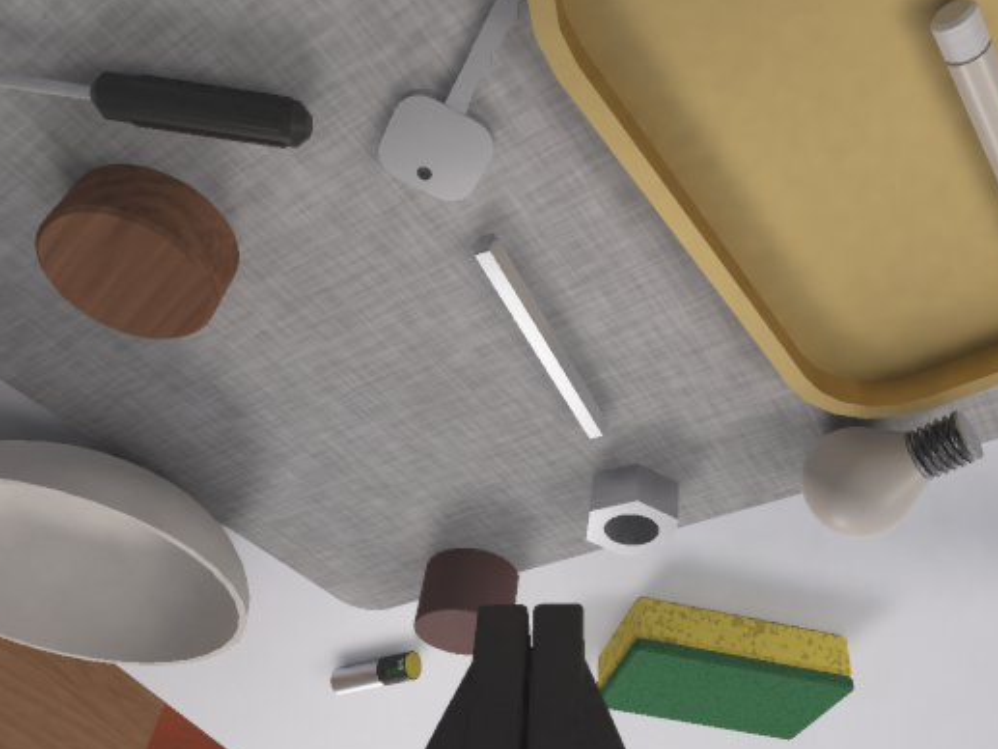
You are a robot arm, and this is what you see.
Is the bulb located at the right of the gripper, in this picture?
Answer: Yep.
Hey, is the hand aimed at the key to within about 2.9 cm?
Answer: Nope.
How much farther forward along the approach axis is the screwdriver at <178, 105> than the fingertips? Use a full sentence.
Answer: The remaining forward travel before the fingers are even with the screwdriver at <178, 105> is 10.8 cm.
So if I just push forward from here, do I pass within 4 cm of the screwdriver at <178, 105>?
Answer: Nope.
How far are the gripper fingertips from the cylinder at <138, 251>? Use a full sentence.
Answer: Measured at the fingertips, my distance to the cylinder at <138, 251> is 15.1 cm.
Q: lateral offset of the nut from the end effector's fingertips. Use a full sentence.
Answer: Lining my fingers up with the nut takes a sideways move of 2.7 cm right.
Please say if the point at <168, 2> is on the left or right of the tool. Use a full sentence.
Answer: In this image, the point at <168, 2> sits on the gripper's left.
